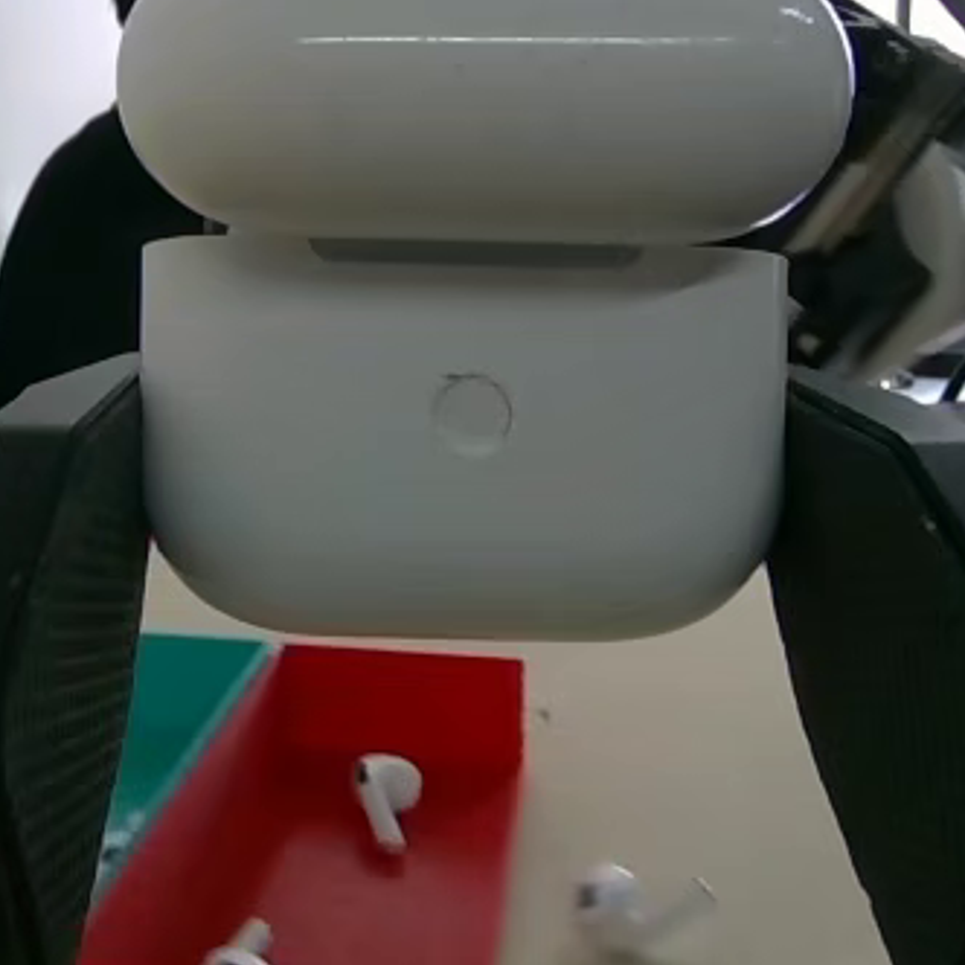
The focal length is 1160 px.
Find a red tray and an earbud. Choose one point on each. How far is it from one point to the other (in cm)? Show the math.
Red tray: at (265, 835), depth ≈ 33.2 cm
Earbud: at (388, 783), depth ≈ 34.1 cm
Difference across the image ≈ 3.7 cm
Depth difference = 34.1 - 33.2 = 0.9 cm
Straight-line distance = √(difference across the image² + depth difference²) = √(3.7² + 0.9²) = 3.8 cm
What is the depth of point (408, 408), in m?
0.087
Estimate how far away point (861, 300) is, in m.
0.256
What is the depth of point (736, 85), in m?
0.077
